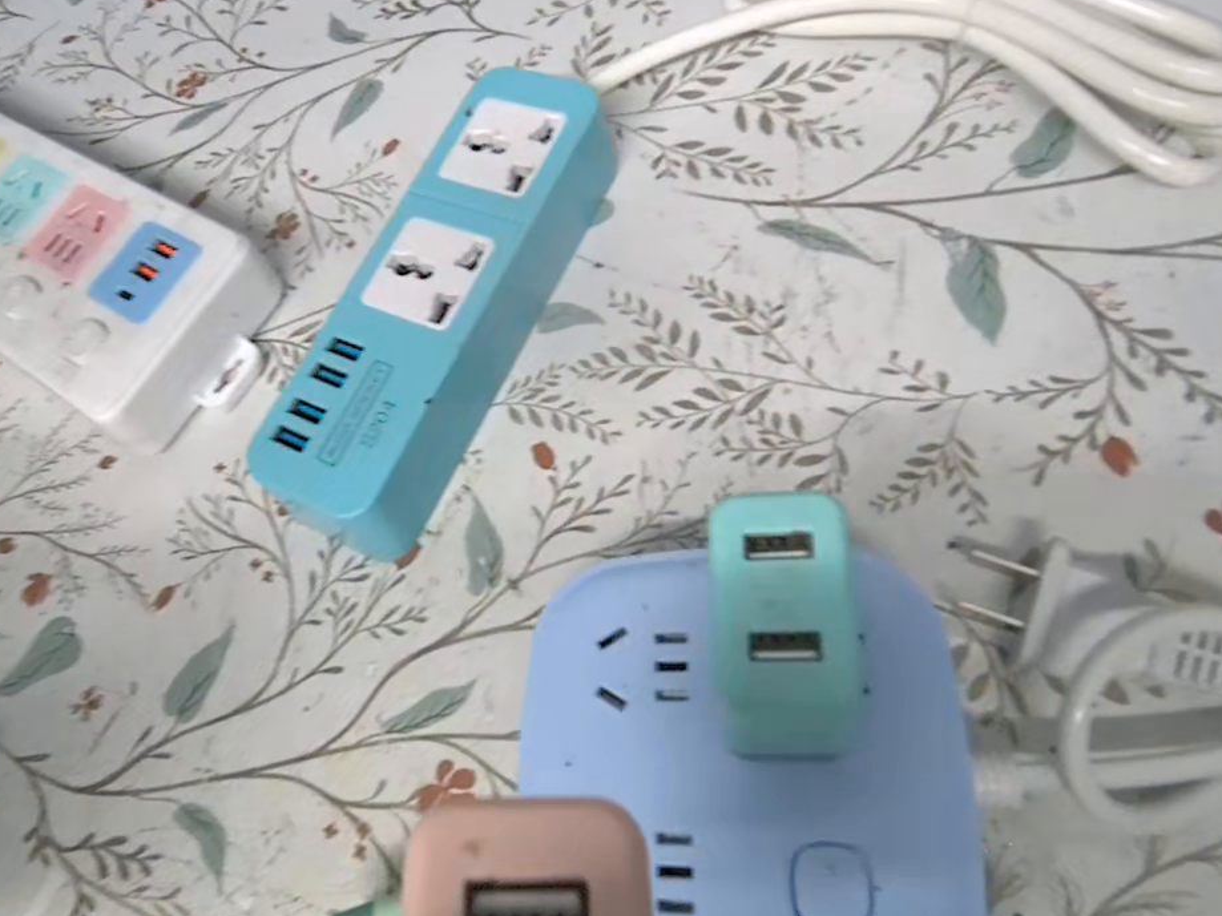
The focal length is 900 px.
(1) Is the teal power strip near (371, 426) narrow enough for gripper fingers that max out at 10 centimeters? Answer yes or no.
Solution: Yes
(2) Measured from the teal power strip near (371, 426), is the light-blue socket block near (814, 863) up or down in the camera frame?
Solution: Down
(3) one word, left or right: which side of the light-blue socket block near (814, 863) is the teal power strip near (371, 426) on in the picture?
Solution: Left
